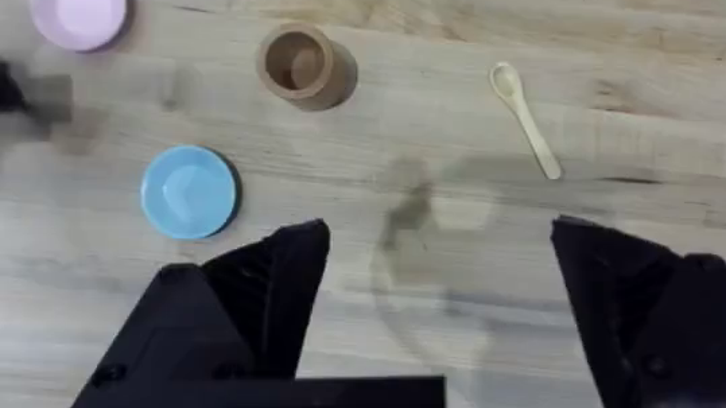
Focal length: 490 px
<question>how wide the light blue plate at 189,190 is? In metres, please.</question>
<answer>Looks like 0.083 m.</answer>
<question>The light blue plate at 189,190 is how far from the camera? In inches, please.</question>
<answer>About 16.5 in from the camera.</answer>
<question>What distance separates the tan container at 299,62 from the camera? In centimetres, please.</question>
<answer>It's roughly 40.9 cm from the lens.</answer>
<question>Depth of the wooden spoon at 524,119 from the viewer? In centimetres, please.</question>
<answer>It's 42.4 cm away.</answer>
